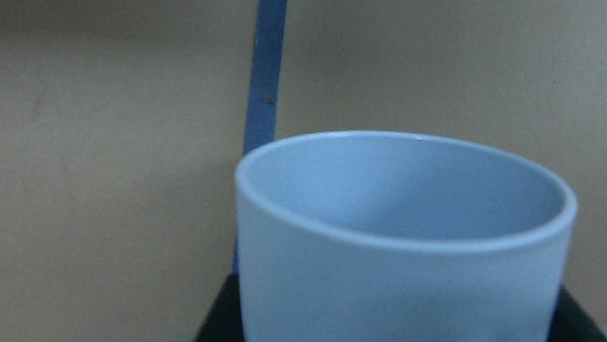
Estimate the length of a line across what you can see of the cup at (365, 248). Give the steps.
Physical size ≈ 10.1 cm
Endpoints: (237, 248), (568, 248)
Size in pixels = 568 − 237 = 331 px
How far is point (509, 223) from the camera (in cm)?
16.6
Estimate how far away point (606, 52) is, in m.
0.199
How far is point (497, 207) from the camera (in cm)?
17.5
